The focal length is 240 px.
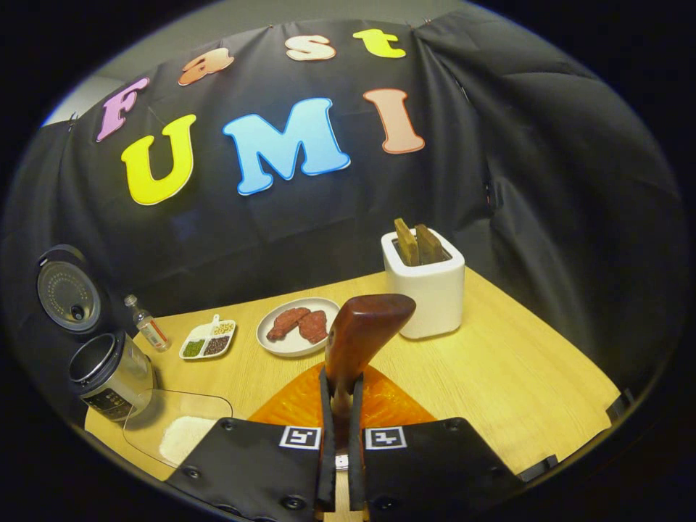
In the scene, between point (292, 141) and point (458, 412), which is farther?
point (292, 141)

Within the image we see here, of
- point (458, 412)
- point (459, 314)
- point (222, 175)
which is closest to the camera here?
point (458, 412)

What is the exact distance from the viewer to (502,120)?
0.536m

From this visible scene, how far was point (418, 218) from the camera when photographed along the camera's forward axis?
749mm

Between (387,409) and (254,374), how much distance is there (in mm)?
387

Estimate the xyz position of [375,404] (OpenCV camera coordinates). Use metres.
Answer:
(0.013, 0.074, 0.088)

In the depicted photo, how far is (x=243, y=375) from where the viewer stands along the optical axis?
369 millimetres

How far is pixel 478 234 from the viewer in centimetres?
75.3

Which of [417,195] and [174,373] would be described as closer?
[174,373]

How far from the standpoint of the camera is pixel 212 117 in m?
0.518

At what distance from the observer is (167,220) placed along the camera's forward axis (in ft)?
1.891

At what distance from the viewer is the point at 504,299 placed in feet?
1.338

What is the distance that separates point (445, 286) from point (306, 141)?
0.593m

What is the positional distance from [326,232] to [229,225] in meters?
0.300

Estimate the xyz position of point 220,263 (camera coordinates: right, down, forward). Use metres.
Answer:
(-0.403, 0.008, 0.663)

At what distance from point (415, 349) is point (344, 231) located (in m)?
0.462

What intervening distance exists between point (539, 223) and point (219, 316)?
105.6 cm

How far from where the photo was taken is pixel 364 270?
30.15 inches

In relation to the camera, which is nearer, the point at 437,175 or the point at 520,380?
the point at 520,380

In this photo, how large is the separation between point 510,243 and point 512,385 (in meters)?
0.602

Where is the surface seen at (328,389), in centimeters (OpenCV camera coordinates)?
(-1.0, 7.5, 10.4)

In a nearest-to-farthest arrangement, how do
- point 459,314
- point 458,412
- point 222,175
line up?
1. point 458,412
2. point 459,314
3. point 222,175

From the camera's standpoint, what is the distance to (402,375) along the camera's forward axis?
12.54 inches
